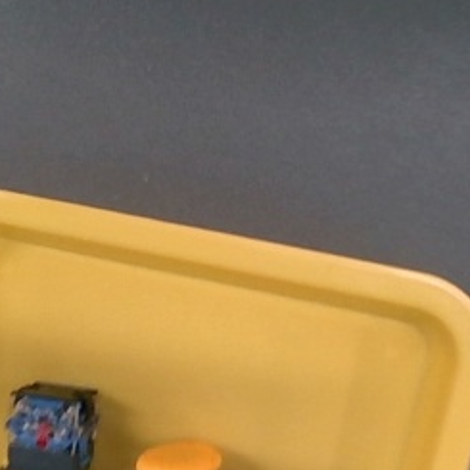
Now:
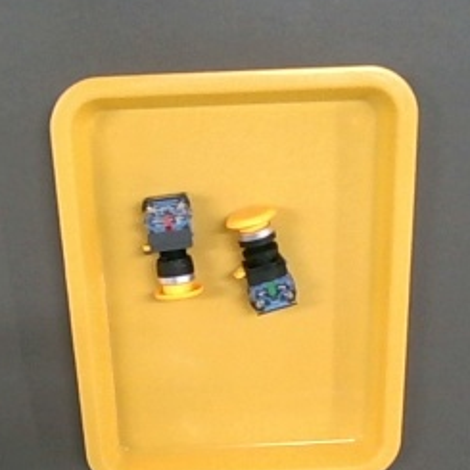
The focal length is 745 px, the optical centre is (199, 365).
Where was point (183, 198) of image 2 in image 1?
[80, 402]
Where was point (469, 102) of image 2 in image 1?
out of view
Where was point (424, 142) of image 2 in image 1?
out of view
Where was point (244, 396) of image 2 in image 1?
out of view
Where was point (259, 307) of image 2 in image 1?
out of view
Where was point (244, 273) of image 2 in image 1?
out of view
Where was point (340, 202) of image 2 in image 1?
out of view
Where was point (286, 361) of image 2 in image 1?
out of view
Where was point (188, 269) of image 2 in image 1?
out of view
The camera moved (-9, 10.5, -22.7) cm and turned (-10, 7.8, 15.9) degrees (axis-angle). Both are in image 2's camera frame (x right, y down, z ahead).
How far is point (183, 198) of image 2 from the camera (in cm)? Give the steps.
In image 1: (80, 402)
Lens distortion: small
Without the rotation = (80, 402) rotated by (10, -7.8, -15.9) degrees = (-29, 319)
Shift in x = -29 - 183 = -212 px
Pixels from centre = -29 - 199 = -228 px
Depth = (focal length · move right - pixels from centre · move ahead) / shift = (745 · (-9) - (-228) · (-22.7)) / (-212) = (-6705 - 5175.6) / (-212) = -11880.6 / (-212) = 56.0 cm
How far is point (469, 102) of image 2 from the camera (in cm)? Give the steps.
In image 1: out of view, so can't triangulate
Depth ≈ 55.8 cm
